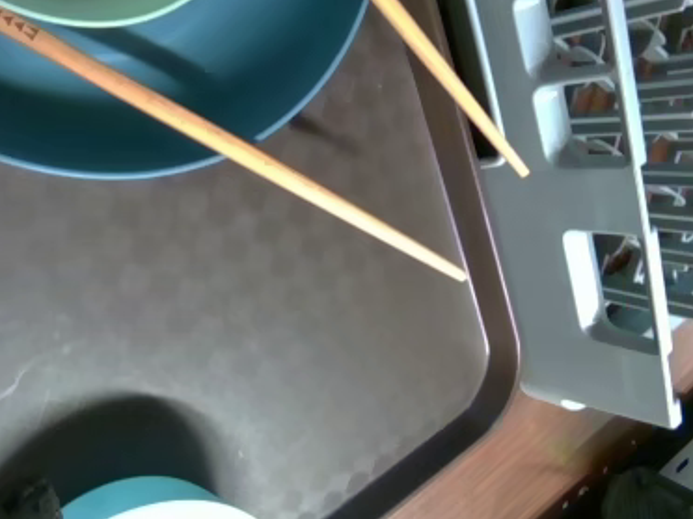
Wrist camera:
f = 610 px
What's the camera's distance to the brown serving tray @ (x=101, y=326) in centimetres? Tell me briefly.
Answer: The camera is 24.5 centimetres from the brown serving tray @ (x=101, y=326).
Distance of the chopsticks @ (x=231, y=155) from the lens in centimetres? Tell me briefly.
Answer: I'd estimate 20.4 centimetres.
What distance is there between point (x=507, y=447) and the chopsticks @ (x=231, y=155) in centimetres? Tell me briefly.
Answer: Roughly 28.4 centimetres in a straight line.
